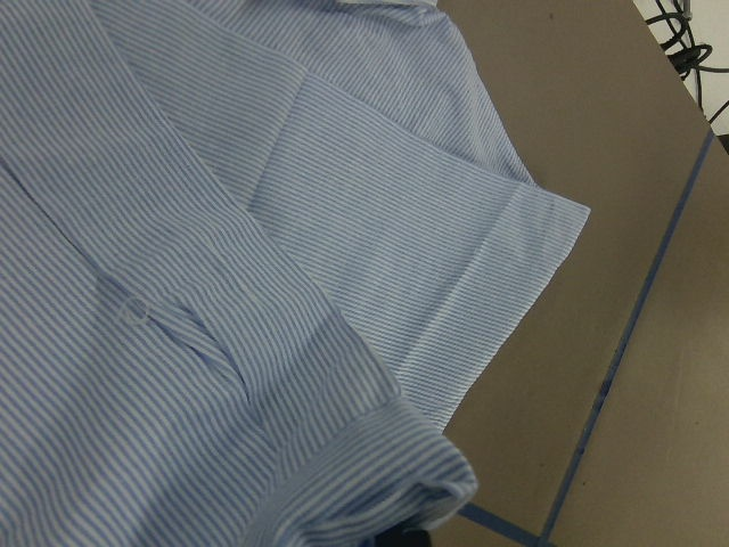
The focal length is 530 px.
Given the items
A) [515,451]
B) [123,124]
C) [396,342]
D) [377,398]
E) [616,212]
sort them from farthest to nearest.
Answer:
[616,212] > [515,451] > [396,342] > [123,124] > [377,398]

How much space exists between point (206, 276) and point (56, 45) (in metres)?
0.110

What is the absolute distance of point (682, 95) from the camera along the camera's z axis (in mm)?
459

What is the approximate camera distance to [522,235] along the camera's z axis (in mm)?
325

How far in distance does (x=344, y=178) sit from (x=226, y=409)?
13.2cm

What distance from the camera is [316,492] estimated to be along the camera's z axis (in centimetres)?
17.0

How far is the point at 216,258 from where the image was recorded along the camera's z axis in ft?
0.793

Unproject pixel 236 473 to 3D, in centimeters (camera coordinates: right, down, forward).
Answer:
(-5.5, 8.5, 22.8)

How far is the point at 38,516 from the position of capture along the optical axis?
206 mm

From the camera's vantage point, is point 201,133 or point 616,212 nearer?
point 201,133

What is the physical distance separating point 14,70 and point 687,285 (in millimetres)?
514

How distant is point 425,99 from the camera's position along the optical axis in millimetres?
311

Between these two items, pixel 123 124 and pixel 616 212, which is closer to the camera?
pixel 123 124

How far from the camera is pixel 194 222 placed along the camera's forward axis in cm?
24.1

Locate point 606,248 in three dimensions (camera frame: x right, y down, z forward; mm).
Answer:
(188, -22, 412)

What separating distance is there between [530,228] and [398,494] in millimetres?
210

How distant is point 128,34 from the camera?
0.739 ft

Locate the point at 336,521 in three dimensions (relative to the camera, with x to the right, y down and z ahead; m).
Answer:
(-0.009, 0.076, 0.164)

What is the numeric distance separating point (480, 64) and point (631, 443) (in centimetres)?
33.1

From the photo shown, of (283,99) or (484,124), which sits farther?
(484,124)

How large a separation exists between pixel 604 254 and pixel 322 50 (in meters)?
0.268

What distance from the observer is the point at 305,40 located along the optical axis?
27.0cm

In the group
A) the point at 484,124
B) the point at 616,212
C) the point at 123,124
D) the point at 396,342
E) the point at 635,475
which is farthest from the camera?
the point at 635,475
